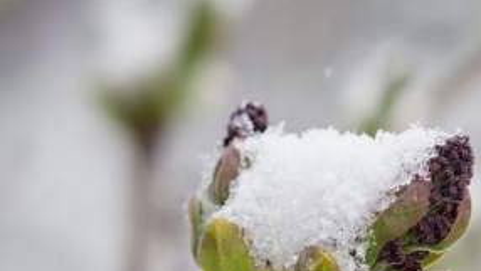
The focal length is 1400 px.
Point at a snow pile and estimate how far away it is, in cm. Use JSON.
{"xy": [322, 191], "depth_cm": 14.8}
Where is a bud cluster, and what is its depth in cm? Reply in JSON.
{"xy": [333, 261], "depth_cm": 13.4}
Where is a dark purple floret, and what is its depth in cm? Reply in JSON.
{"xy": [446, 189], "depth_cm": 13.6}
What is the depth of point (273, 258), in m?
0.145
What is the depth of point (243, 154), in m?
0.150
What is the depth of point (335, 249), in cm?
13.9
